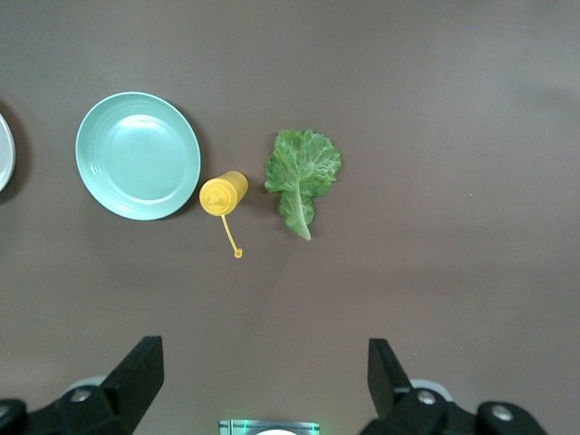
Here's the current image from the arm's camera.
> If you guide a person facing the camera toward the mint-green plate at pixel (138, 147) by clock directions, with 12 straight ahead, is it closer to 9 o'clock or 3 o'clock? Format: JSON
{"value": "3 o'clock"}
> Which vertical line of a 3x3 composition grid lies farther from the mint-green plate at pixel (138, 147): right or left? Format: JSON
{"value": "right"}
